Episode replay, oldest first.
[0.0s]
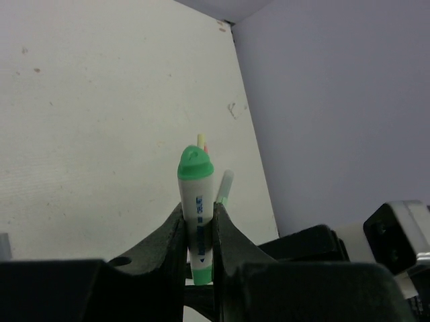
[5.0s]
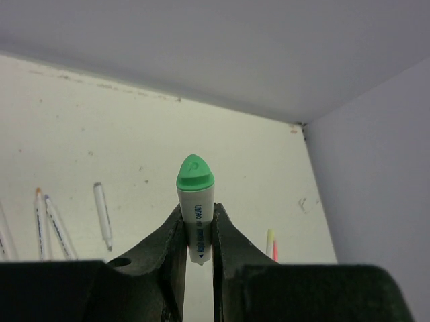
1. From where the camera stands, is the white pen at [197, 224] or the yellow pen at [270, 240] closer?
The white pen
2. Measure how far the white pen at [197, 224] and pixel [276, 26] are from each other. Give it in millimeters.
480 millimeters
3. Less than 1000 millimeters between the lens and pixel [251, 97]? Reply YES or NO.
YES
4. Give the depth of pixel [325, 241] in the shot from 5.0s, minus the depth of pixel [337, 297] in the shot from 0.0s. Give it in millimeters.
698 millimeters
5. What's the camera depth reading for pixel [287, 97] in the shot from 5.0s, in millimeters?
724 millimeters
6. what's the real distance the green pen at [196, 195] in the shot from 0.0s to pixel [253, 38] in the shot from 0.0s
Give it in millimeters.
791 millimeters
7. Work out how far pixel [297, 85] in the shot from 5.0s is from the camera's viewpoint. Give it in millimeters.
681 millimeters
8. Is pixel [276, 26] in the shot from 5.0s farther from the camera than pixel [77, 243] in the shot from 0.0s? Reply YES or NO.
YES
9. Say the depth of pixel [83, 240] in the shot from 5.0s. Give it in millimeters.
396 millimeters
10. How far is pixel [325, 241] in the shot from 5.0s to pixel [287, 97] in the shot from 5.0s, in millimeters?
419 millimeters
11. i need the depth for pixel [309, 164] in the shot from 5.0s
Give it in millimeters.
821 millimeters
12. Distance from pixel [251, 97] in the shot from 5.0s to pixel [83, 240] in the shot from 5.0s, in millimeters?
514 millimeters
